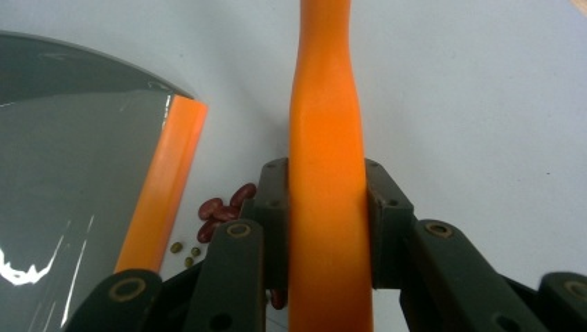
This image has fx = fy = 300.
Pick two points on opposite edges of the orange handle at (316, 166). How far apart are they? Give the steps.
Real size ≈ 2.2 cm
Edge pixels: (290, 166), (363, 166)
Size in pixels = 363 - 290 = 73 px
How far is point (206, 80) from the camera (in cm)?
16.1
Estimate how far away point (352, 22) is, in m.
0.177
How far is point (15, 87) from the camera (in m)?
0.141
